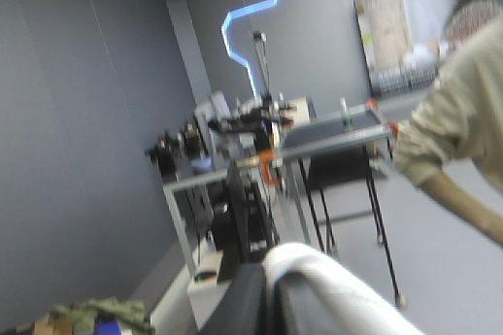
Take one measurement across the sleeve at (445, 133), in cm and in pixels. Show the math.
Actual size ≈ 27.6 cm
Endpoints: (410, 180), (480, 88)
Size in the image = √((480 - 410)² + (180 - 88)²) = 116 px
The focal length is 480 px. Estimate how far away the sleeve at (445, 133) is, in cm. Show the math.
Distance = focal length × actual size / size in the image = 480 × 27.6 / 116 = 114.2 cm
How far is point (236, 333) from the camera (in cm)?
8.5
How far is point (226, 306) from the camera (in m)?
0.094
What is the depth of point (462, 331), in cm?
263.4
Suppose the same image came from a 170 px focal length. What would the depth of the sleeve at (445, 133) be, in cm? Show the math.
Distance = focal length × actual size / size in the image = 170 × 27.6 / 116 = 40.4 cm
